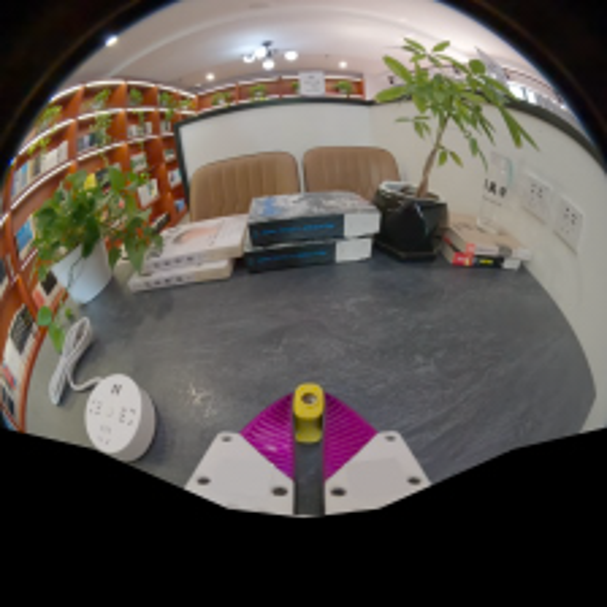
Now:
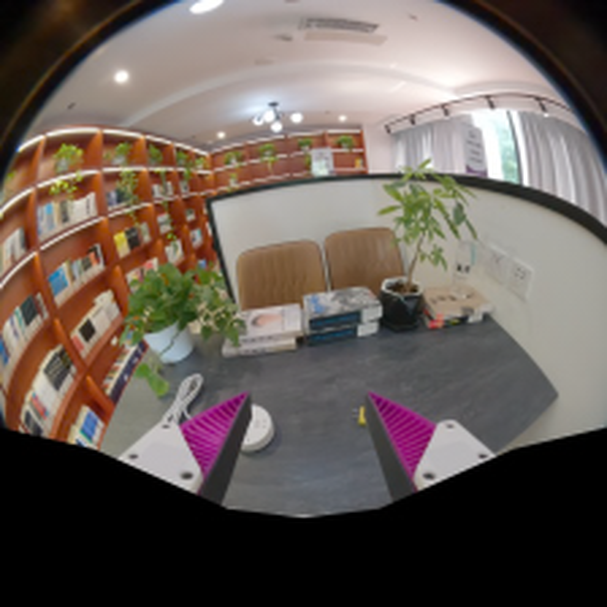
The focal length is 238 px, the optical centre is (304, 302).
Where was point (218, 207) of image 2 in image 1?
[186, 131]
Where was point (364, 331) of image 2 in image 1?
[347, 254]
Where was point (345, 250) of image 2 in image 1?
[330, 168]
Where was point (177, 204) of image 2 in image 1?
[155, 144]
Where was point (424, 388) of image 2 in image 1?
[457, 370]
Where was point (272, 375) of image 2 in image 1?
[180, 321]
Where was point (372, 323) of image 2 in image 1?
[362, 241]
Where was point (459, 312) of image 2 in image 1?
[494, 249]
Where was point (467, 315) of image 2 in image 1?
[503, 257]
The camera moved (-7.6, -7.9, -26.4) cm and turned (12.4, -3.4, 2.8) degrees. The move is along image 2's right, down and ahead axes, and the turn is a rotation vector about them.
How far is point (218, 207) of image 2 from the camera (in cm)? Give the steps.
Same point in image 1: (186, 131)
Lens distortion: too large to triangulate
Estimated depth ~ 146.1 cm
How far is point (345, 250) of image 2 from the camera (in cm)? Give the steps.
Same point in image 1: (330, 168)
Lens distortion: too large to triangulate
Estimated depth ~ 116.7 cm
